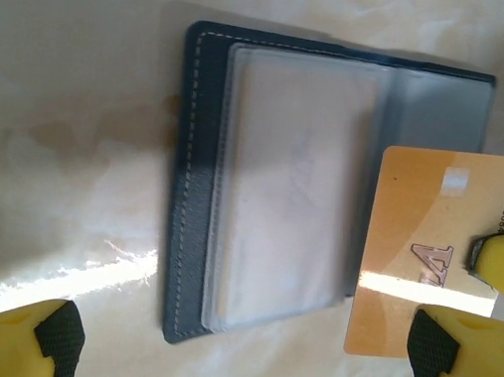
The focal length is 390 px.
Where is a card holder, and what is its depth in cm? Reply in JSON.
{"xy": [288, 120], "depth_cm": 12.6}
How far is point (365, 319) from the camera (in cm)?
15.0
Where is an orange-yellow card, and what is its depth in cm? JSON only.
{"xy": [440, 199], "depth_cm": 13.5}
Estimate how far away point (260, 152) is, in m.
0.124
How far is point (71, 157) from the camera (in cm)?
10.6
